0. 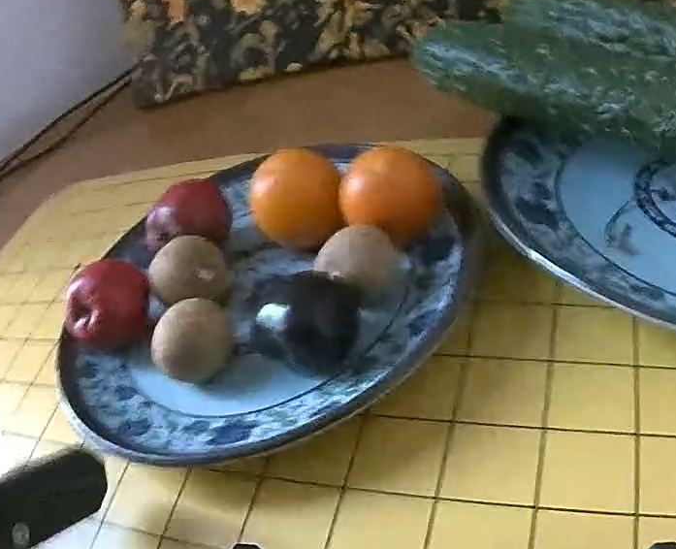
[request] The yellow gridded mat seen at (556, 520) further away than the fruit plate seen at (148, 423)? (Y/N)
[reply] N
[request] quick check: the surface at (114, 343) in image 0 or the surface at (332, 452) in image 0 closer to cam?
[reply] surface at (332, 452) in image 0
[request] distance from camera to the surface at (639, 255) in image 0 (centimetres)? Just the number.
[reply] 16.8
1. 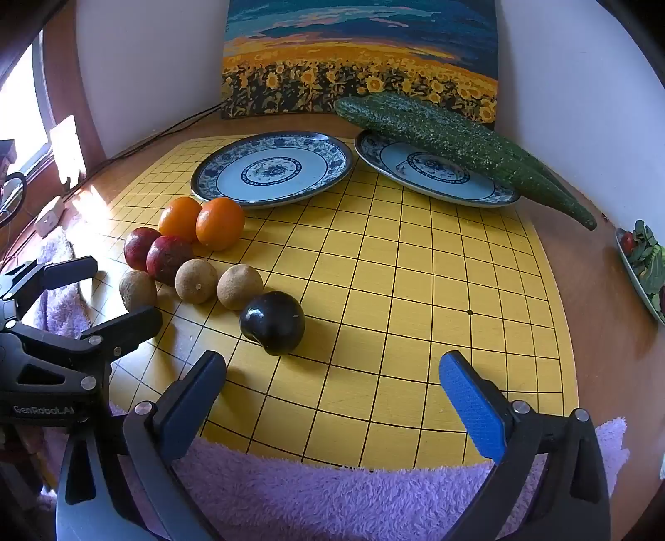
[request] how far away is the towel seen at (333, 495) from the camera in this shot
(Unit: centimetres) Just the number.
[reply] 7.0
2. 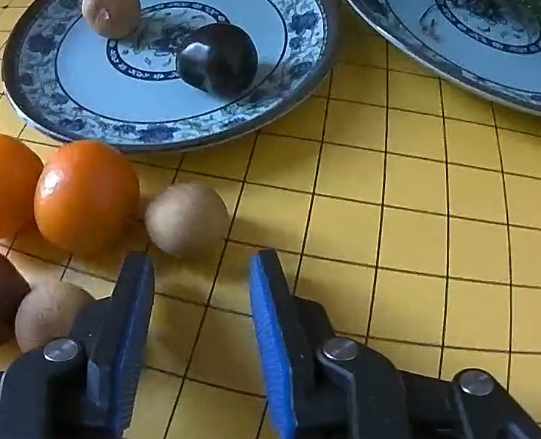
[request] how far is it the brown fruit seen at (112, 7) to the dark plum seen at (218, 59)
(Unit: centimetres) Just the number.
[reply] 5.9
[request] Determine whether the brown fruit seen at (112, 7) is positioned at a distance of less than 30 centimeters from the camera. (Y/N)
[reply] Y
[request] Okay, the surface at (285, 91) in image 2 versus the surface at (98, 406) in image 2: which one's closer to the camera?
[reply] surface at (98, 406) in image 2
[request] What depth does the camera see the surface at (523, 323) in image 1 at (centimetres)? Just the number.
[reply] 12.5
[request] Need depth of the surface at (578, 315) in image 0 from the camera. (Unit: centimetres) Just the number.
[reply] 16.4
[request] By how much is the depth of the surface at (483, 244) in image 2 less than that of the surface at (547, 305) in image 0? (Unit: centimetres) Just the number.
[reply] 2.8
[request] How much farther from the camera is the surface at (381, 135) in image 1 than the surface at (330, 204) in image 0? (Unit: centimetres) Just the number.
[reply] 4.0
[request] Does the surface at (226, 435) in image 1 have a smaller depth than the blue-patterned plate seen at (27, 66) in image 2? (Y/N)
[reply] Y
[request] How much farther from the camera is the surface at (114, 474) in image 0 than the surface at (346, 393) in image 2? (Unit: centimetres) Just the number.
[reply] 8.9
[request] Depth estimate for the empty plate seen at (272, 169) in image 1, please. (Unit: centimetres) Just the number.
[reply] 21.9
